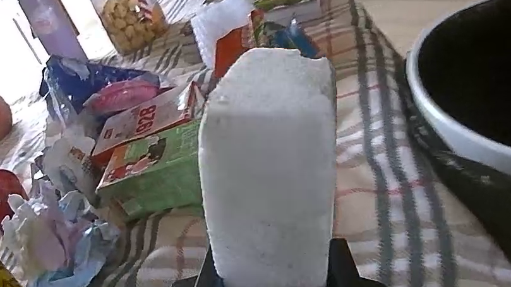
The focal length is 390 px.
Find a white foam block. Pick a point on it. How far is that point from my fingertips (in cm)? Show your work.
Where the fingertips would meet: at (276, 255), depth: about 12.9 cm
White foam block: at (268, 128), depth: about 7.4 cm
Forward = object depth - fingertip depth = 7.4 - 12.9 = -5.5 cm
Right of the fingertips: about -0.2 cm
Down from the fingertips: about -4.0 cm
Distance = sqrt(forward^2 + right^2 + down^2) = sqrt((-5.5)^2 + (-0.2)^2 + (-4.0)^2) = 6.8 cm
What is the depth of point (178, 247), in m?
0.195
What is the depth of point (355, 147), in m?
0.210
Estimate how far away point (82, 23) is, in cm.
247.2
